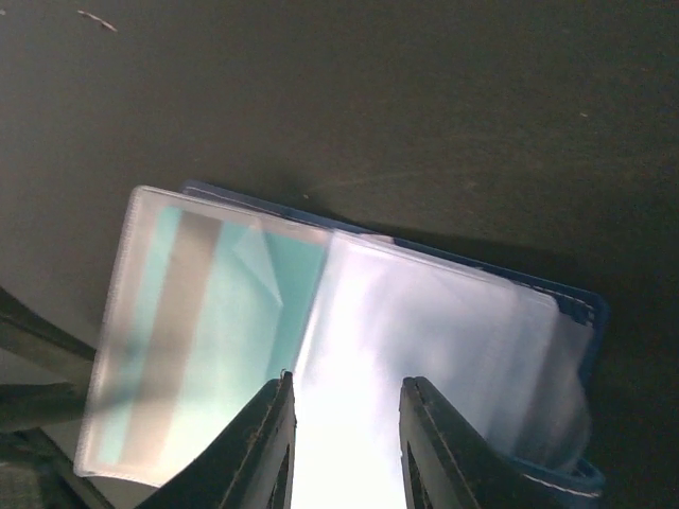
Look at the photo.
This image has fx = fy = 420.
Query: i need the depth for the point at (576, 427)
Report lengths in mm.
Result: 103 millimetres
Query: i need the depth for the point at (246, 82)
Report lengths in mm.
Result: 171 millimetres
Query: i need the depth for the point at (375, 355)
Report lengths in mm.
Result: 119 millimetres
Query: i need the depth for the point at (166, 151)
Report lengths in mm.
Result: 191 millimetres
